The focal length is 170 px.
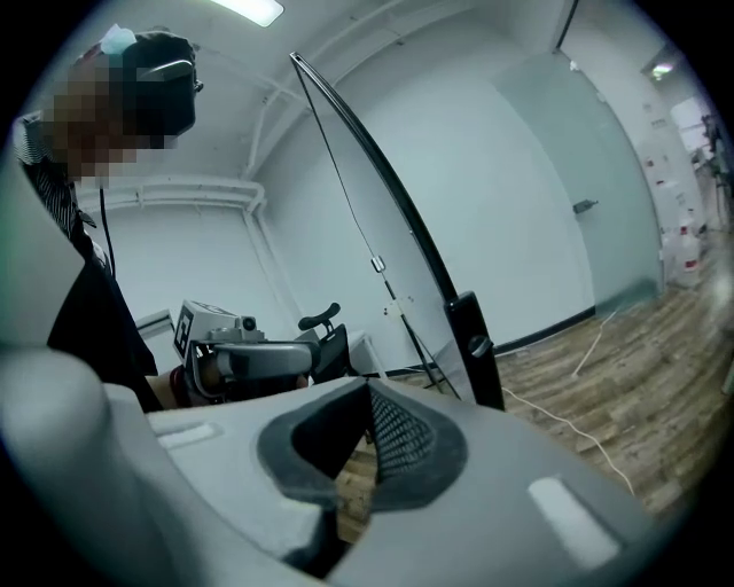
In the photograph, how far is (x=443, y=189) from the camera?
4.217 ft

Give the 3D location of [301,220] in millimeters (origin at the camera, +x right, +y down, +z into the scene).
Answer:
(-831, -879, 1985)

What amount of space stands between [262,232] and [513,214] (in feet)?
9.27

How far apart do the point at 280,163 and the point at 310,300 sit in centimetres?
195.8

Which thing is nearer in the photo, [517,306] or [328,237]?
[517,306]

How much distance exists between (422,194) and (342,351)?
1542mm

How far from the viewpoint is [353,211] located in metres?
1.71

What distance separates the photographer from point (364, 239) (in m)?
1.76

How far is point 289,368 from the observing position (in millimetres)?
140

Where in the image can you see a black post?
[473, 345]

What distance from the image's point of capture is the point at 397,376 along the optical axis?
6.590ft

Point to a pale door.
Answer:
(574, 196)

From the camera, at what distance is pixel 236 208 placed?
190.3 centimetres

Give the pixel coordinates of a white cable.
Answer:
(574, 430)

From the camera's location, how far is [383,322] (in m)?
1.91

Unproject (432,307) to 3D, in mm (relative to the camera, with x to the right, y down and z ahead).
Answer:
(639, 162, 1635)

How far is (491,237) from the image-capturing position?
48.23 inches

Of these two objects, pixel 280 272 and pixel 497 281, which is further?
pixel 280 272

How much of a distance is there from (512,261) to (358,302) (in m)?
1.56
